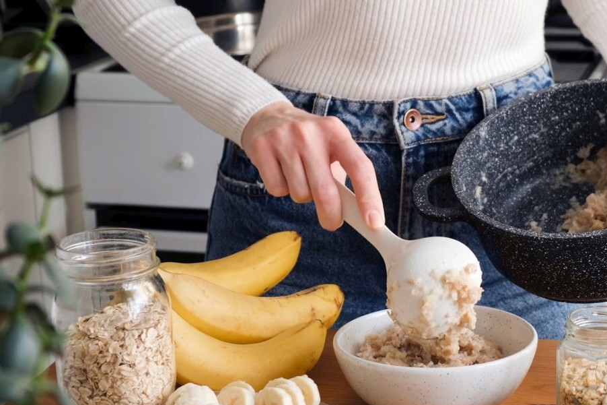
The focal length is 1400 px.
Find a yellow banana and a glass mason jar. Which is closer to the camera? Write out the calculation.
Yellow banana: pixel (248, 308), depth ≈ 120.1 cm
Glass mason jar: pixel (114, 329), depth ≈ 106.4 cm
Compare the depths: 106.4 < 120.1
Answer: glass mason jar
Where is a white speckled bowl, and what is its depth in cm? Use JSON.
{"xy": [437, 383], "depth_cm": 106.4}
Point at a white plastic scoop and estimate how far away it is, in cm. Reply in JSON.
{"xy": [422, 275], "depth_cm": 107.4}
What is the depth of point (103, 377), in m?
1.062
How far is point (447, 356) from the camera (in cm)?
110.1
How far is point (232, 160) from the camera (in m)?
1.398
